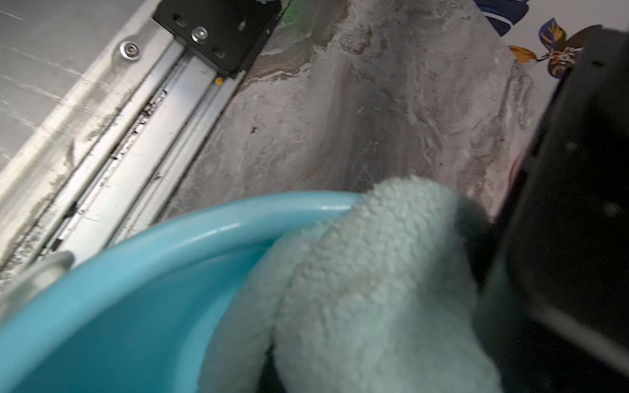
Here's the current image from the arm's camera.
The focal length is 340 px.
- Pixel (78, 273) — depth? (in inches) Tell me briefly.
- Roughly 3.1 inches from the viewpoint.
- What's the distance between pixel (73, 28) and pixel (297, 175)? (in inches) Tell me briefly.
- Somewhere around 7.7 inches.
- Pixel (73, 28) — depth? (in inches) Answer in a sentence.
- I'd say 9.0 inches.
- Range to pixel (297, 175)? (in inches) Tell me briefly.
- Approximately 12.6 inches.
